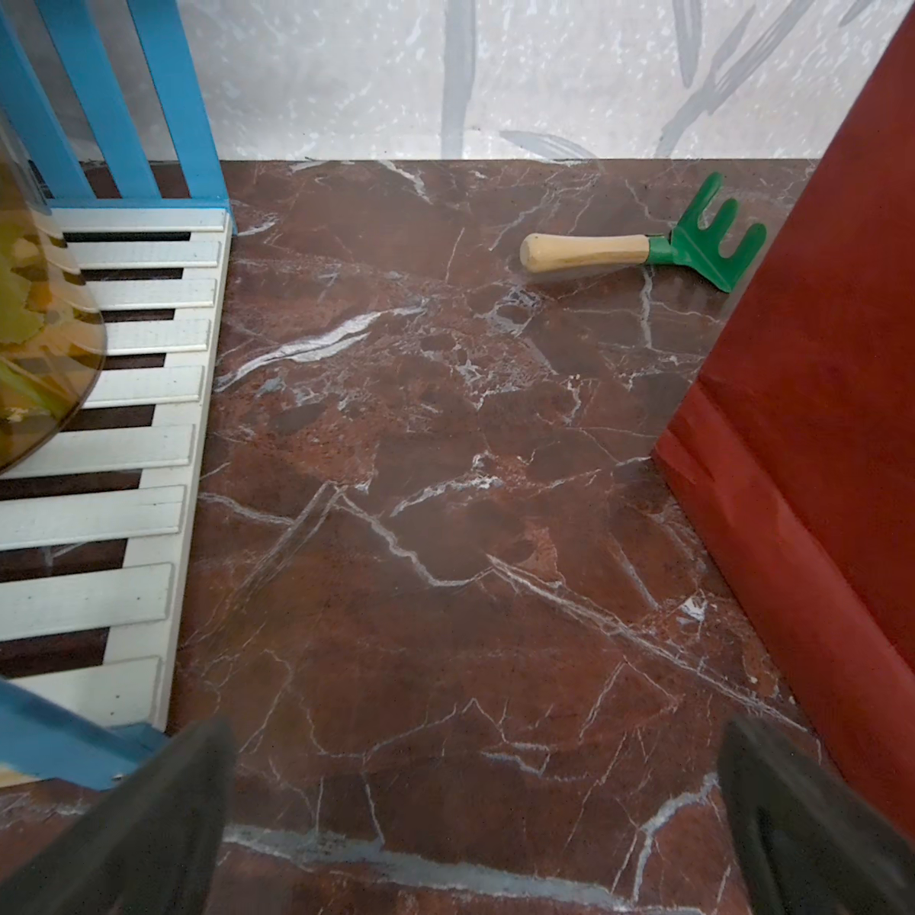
Input: To reach the wooden handle, how far do I go left or right, up or down, forward or back? Spell it out.
Output: five centimetres right, then five centimetres up, then twenty-seven centimetres forward
